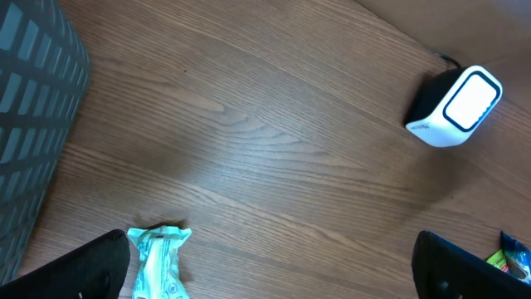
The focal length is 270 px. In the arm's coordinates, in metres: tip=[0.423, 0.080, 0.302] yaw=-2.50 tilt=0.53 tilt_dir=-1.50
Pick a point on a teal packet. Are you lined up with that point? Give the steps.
Teal packet: at (158, 242)
Going straight down, the gripper lands at: (201, 169)
Offset right in the image ≈ -0.056 m
Offset up in the image ≈ -0.088 m
Image right, in the arm's axes = (cos(yaw), sin(yaw)) = (cos(-2.50), sin(-2.50)) = (-0.801, -0.598)
Image up, in the arm's axes = (-sin(yaw), cos(yaw)) = (0.598, -0.801)
Move = offset right · image right + offset up · image up = -0.056 · (-0.801, -0.598) + (-0.088) · (0.598, -0.801) = (-0.008, 0.104) m
Target = tip + move = (0.423, 0.080) + (-0.008, 0.104) = (0.415, 0.184) m
Distance to move = √((-0.008)² + 0.104²) = 0.104 m
Lined up (within 0.02 m)? 0.104 ≥ 0.02, so no
